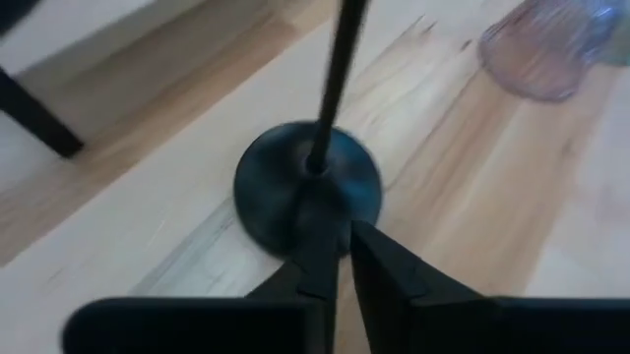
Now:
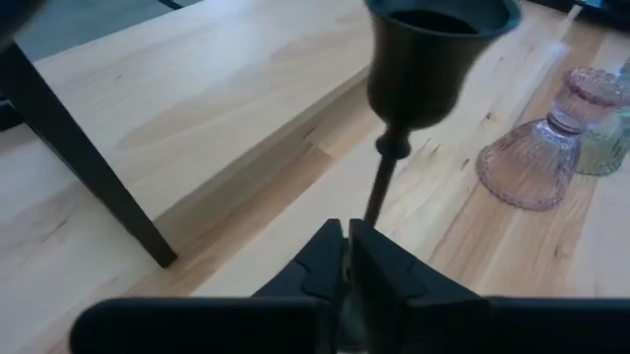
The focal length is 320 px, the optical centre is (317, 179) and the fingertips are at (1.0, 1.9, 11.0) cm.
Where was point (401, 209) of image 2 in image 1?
[385, 93]
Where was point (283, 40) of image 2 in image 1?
out of view
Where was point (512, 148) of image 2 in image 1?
[525, 22]
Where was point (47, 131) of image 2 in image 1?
out of view
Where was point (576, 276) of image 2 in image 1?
[584, 178]
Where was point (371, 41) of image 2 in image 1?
out of view
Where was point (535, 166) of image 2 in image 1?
[552, 46]
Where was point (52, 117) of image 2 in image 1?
out of view
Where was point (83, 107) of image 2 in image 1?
out of view
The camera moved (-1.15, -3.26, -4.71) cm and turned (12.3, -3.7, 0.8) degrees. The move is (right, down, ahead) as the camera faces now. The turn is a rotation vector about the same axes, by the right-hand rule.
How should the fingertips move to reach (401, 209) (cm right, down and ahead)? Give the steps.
Same point in image 1: (385, 93)
Lens distortion: small
With the camera's turn undone = (385, 93) rotated by (-12.3, 3.7, -0.8) degrees = (404, 162)
Parallax in y = 162 - 209 = -47 px
Pixels from centre = 162 - 179 = -17 px
Depth = (focal length * move down - pixels from centre * move ahead) / parallax = (320 * (-3.26) - (-17) * (-4.71)) / (-47) = (-1043.2 - 80.07) / (-47) = -1123.27 / (-47) = 23.9 cm
Right of the camera = (x - centre x) * depth / focal length = (401 - 317) * 23.9 / 320 = 6.3 cm
Down from the camera = (y - centre y) * depth / focal length = (209 - 179) * 23.9 / 320 = 2.2 cm
From the fingertips = (right, down, depth) - fingertips = (6.3, 2.2, 23.9) - (1.0, 1.9, 11.0) = (5.3, 0.3, 12.9) cm
Between the fingers? no
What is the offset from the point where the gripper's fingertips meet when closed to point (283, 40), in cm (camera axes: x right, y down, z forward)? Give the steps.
Same point in image 1: out of view, so can't triangulate
Estimated depth: about 29.3 cm
Right of the camera = (x - centre x) * depth / focal length = (283 - 317) * 29.3 / 320 = -3.1 cm
Down from the camera = (y - centre y) * depth / focal length = (40 - 179) * 29.3 / 320 = -12.7 cm
From the fingertips = (right, down, depth) - fingertips = (-3.1, -12.7, 29.3) - (1.0, 1.9, 11.0) = (-4.1, -14.6, 18.3) cm
Between the fingers? no
